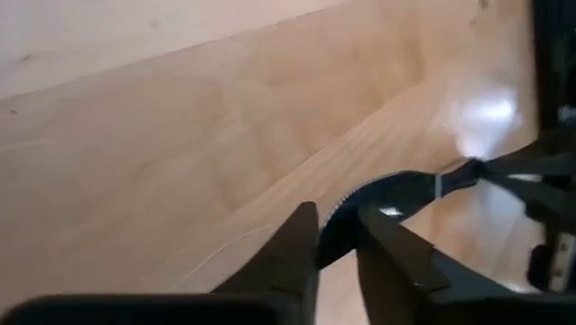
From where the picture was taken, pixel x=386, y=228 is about 8.4 cm away.
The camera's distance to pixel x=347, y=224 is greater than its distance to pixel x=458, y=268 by 3.6 cm.
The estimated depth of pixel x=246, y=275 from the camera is 6.4 cm.
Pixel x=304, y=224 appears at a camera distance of 8.8 cm.
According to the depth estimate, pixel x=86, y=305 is 3.5 cm from the camera.
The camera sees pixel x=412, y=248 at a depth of 7.3 cm.
